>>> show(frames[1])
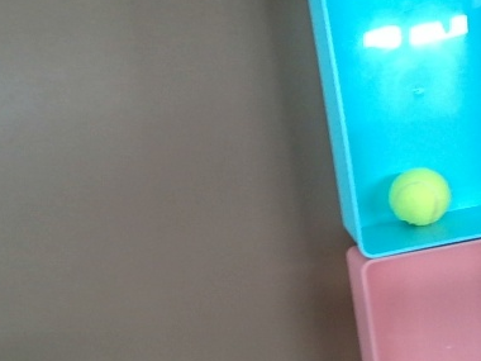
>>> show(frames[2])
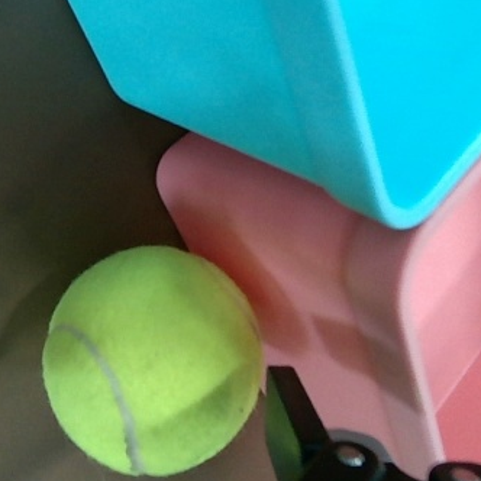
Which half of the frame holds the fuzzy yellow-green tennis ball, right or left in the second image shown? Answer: left
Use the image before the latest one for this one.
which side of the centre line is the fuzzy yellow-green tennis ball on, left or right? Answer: right
